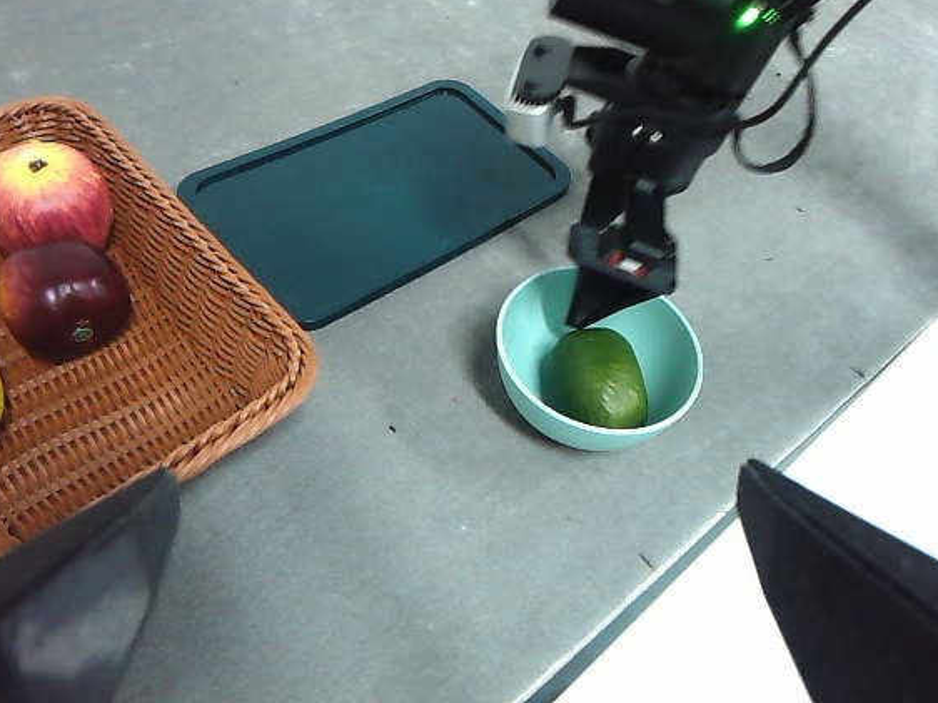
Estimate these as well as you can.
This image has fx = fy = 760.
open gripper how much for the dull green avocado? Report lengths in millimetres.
62 mm
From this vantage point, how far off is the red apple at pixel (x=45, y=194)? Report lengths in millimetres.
428 mm
